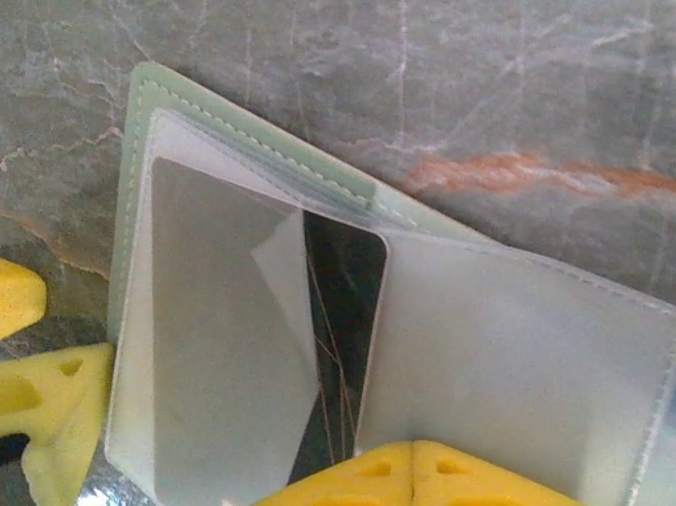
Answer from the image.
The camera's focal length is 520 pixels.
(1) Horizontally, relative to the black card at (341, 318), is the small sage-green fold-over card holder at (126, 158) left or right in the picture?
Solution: left
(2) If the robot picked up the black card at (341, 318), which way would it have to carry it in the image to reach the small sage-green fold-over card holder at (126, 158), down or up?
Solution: up
